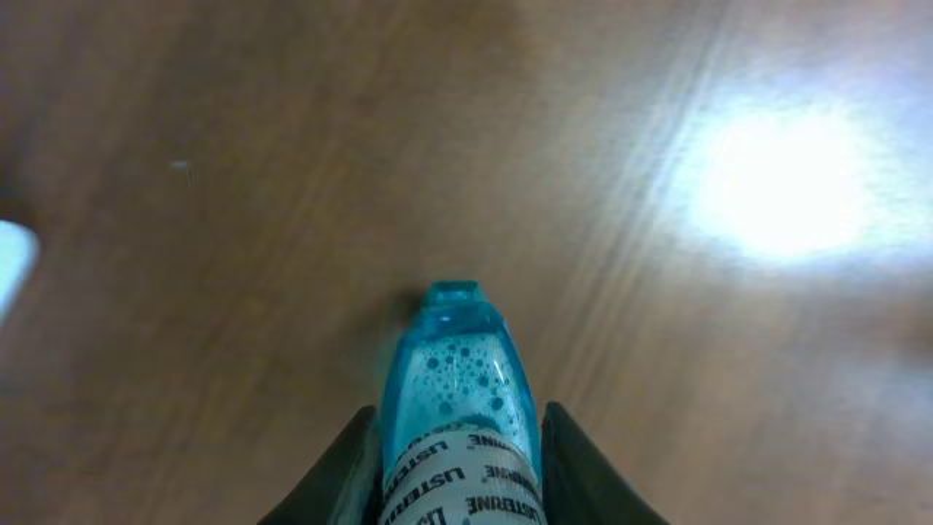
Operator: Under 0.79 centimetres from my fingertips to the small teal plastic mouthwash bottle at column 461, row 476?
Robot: No.
